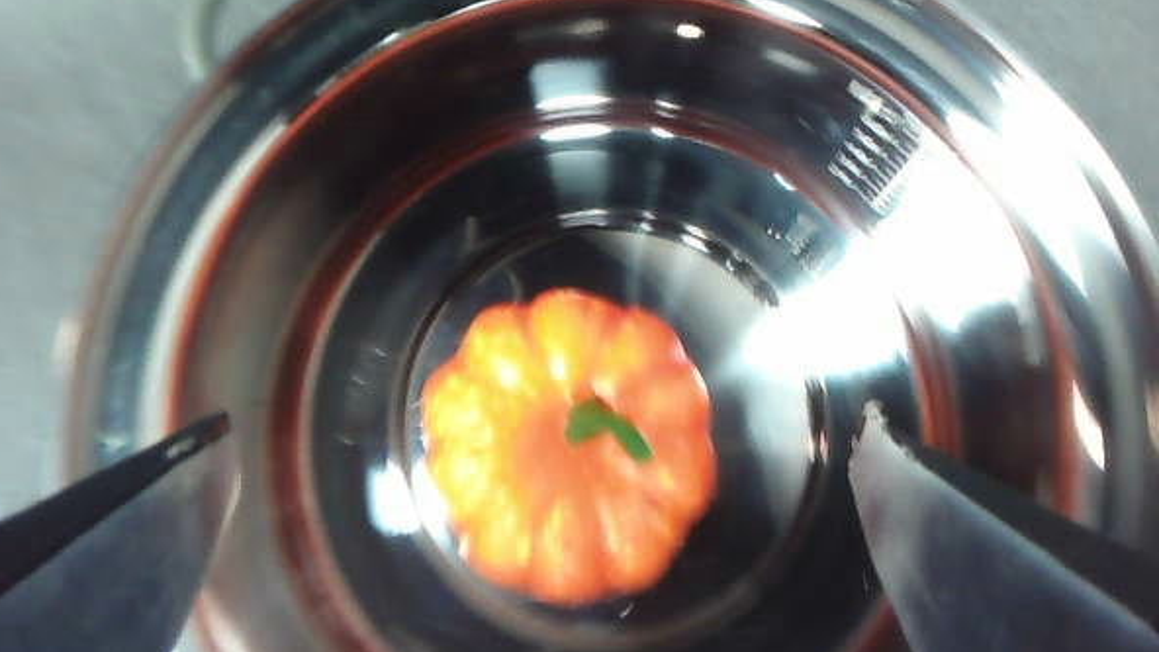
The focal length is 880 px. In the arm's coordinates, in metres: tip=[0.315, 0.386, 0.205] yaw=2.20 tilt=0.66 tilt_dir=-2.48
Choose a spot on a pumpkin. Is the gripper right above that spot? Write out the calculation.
Pumpkin: pixel (568, 445)
Spot straight below the gripper: (552, 475)
Gap right in the image ≈ 0.004 m
Gap up in the image ≈ 0.008 m
Image right, in the arm's axes = (cos(yaw), sin(yaw)) = (cos(2.20), sin(2.20)) = (-0.589, 0.808)
Image up, in the arm's axes = (-sin(yaw), cos(yaw)) = (-0.808, -0.589)
Move = gap right * image right + gap up * image up = 0.004 * (-0.589, 0.808) + 0.008 * (-0.808, -0.589) = (-0.009, -0.001) m
New position = tip + move = (0.315, 0.386) + (-0.009, -0.001) = (0.306, 0.385) m
Distance to move = sqrt((-0.009)^2 + (-0.001)^2) = 0.009 m
Lined up (within 0.02 m)? 0.009 < 0.02, so yes
